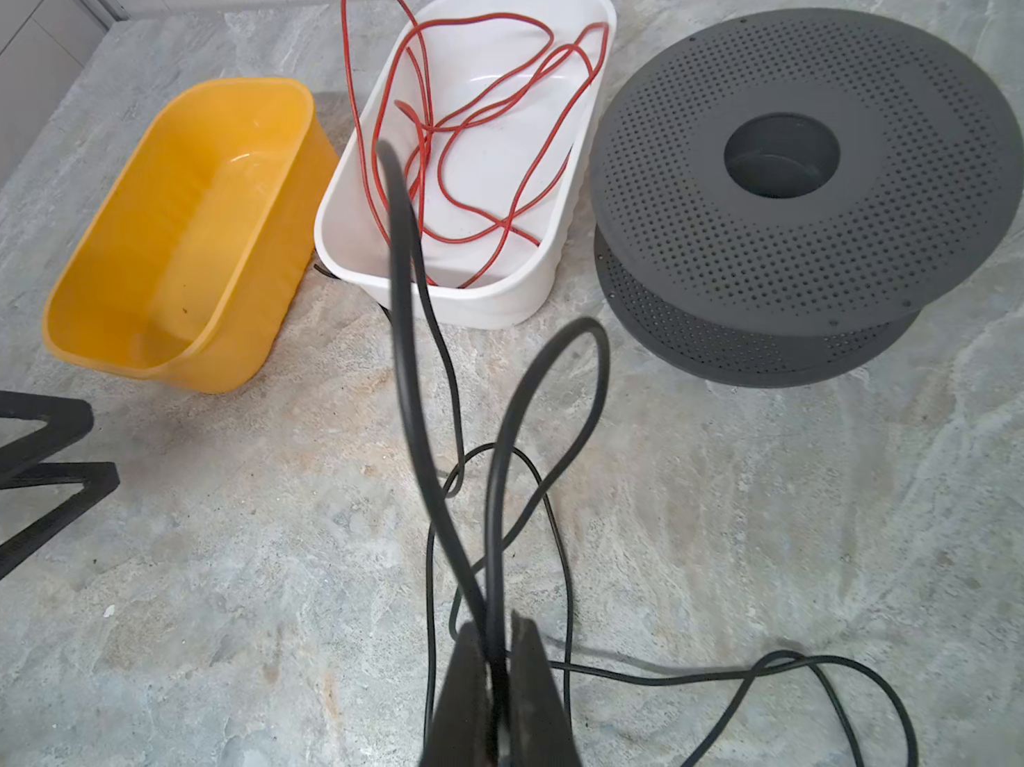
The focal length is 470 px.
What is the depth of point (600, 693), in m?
0.24
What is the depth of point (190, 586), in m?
0.31
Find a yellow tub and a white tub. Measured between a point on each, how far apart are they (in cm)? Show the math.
Yellow tub: at (176, 287), depth ≈ 40.8 cm
White tub: at (473, 53), depth ≈ 38.6 cm
Offset across the image ≈ 31.4 cm
Depth offset = 40.8 − 38.6 = 2.2 cm
Distance = √(offset across the image² + depth offset²) = √(31.4² + 2.2²) = 31.5 cm
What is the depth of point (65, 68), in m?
0.62
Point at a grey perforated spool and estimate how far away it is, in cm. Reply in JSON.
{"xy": [801, 258], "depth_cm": 22.2}
